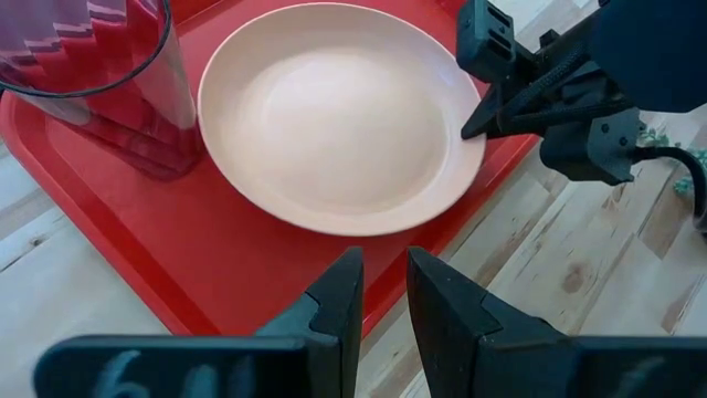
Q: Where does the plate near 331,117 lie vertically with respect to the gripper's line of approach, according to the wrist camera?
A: up: 1.3 centimetres
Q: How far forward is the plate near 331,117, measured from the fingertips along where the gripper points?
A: roughly 26.4 centimetres
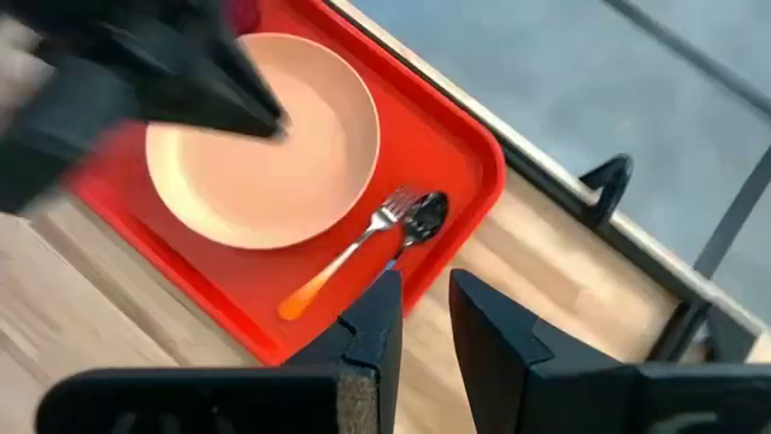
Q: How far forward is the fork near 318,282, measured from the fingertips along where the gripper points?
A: roughly 28.3 centimetres
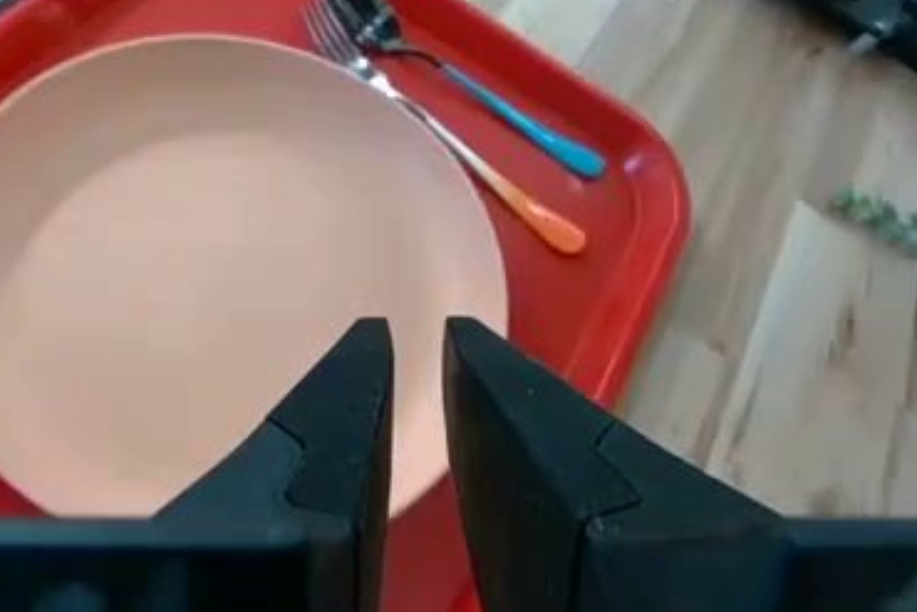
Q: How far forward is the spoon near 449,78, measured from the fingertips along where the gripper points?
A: roughly 38.8 centimetres
